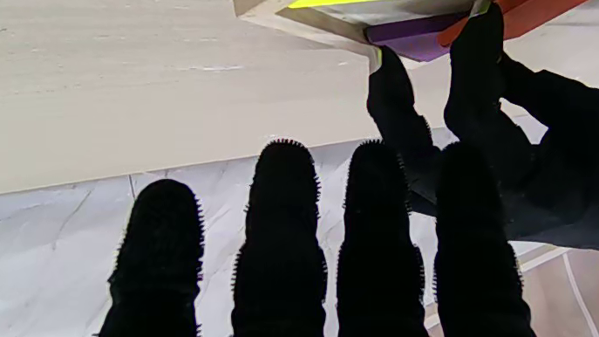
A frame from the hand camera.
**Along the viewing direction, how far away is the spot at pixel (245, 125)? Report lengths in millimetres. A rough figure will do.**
418 mm

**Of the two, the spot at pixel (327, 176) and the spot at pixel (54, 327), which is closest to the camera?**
the spot at pixel (54, 327)

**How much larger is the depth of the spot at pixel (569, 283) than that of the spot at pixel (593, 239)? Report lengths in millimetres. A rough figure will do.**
666 mm

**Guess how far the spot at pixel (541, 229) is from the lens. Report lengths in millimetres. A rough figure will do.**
209 mm

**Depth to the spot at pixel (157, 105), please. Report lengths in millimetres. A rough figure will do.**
317 mm

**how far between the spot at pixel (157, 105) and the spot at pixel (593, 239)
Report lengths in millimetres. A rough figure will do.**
264 mm

